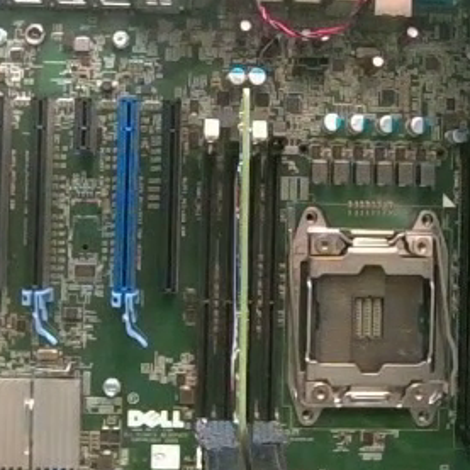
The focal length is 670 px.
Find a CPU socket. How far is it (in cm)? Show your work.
Pixel: (369, 289)
Edge pixels: (372, 231), (372, 408)
Size in pixels = 408 - 231 = 177 px
Actual size ≈ 8.3 cm
Distance from the camera = focal length · actual size / size in pixels = 670 · 8.3 / 177 = 31.4 cm
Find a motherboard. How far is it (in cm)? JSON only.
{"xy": [150, 194], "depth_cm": 31.7}
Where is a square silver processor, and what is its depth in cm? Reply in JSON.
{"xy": [29, 414], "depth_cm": 30.8}
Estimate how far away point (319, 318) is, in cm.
31.6
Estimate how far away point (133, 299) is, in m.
0.307
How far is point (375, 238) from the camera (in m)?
0.317
